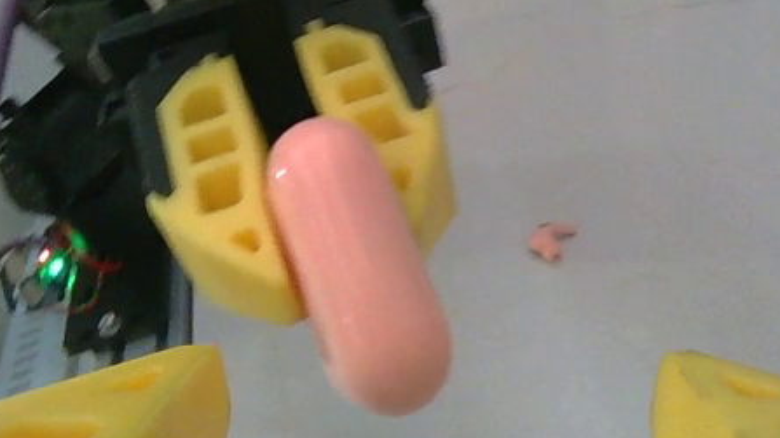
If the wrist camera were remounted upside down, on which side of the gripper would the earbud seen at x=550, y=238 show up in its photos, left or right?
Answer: Left
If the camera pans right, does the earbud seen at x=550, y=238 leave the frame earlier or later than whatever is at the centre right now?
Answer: Later
